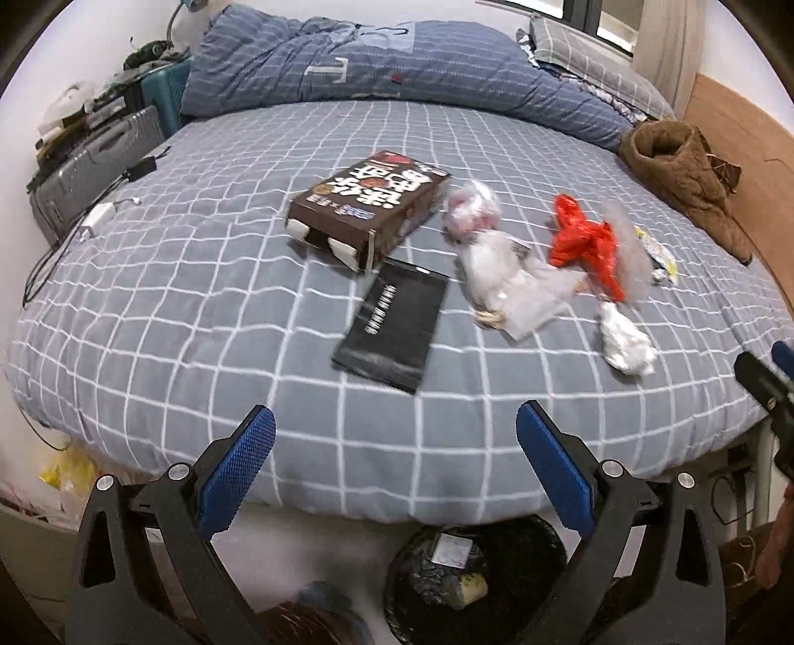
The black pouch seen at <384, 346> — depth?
21.1 cm
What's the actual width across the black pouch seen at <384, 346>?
5.8 cm
